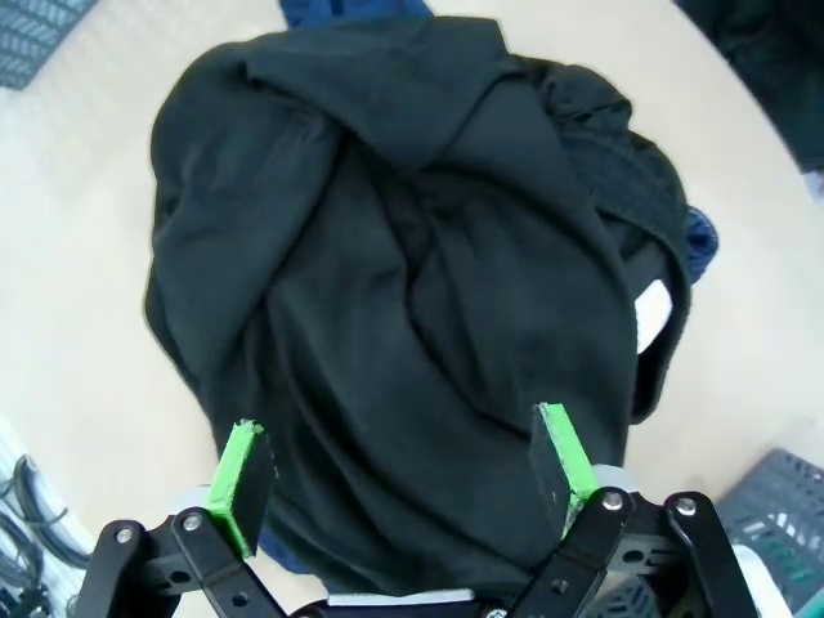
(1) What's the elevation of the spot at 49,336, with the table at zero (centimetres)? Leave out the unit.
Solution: 0.0
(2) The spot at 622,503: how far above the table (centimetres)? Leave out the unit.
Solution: 17.1
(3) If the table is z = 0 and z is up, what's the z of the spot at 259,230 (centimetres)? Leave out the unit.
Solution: 9.9
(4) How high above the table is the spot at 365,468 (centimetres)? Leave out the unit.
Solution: 9.5
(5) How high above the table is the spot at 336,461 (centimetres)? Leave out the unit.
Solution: 9.4
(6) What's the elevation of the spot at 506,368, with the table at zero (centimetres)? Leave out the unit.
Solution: 10.4
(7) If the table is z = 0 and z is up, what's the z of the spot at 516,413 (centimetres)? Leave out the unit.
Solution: 10.2
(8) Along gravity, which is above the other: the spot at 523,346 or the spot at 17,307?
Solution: spot at 523,346
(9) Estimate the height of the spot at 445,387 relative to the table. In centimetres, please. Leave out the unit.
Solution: 9.9
